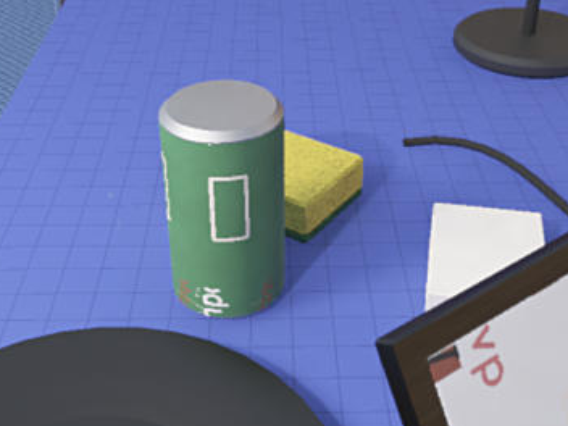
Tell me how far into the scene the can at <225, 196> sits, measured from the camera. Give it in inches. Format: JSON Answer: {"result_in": 17.5}
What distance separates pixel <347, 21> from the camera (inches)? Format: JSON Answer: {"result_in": 33.8}
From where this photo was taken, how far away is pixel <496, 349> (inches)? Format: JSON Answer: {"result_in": 9.7}
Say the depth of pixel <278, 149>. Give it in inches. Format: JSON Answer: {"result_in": 17.8}
